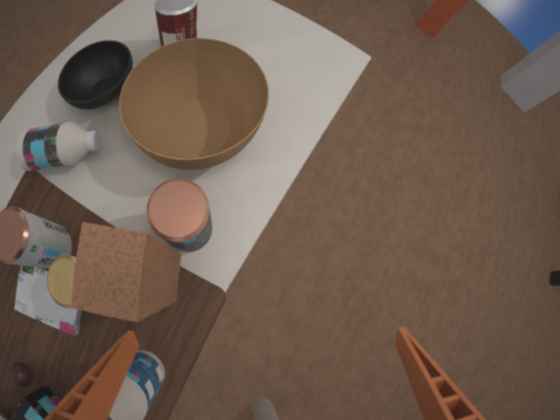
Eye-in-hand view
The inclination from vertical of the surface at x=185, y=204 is 90 deg.
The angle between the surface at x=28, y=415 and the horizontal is 0 deg.
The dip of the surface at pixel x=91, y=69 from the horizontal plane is 45 deg.
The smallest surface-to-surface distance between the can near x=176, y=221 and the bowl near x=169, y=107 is 2.7 cm.
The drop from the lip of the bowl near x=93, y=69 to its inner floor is 5.6 cm.
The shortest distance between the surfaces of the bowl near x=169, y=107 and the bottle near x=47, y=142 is 6.3 cm.
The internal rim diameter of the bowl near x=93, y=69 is 12.4 cm.
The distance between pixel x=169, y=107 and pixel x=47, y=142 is 19.8 cm.
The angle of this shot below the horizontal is 72 deg.
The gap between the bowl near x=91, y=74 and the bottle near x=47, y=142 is 2.5 cm.
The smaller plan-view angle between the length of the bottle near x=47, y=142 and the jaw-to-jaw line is 4 deg.
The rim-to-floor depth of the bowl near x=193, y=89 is 9.8 cm.
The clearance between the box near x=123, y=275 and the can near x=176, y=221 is 0.4 cm.
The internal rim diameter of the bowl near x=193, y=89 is 18.9 cm.
